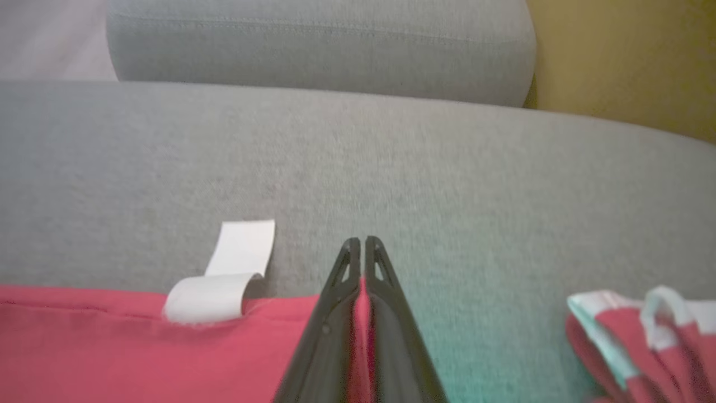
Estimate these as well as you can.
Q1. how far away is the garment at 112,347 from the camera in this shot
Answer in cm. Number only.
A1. 9.8

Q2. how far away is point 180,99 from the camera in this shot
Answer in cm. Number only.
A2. 18.9

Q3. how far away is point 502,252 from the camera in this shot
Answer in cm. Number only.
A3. 13.8

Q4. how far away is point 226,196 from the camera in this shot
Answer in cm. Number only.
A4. 14.3

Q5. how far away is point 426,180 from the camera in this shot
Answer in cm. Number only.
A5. 15.9

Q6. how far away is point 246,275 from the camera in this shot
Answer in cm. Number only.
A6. 11.4

